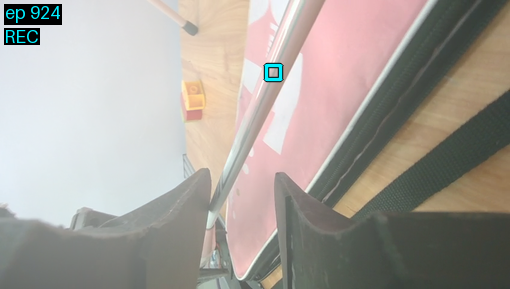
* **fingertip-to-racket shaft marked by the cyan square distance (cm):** 7.7
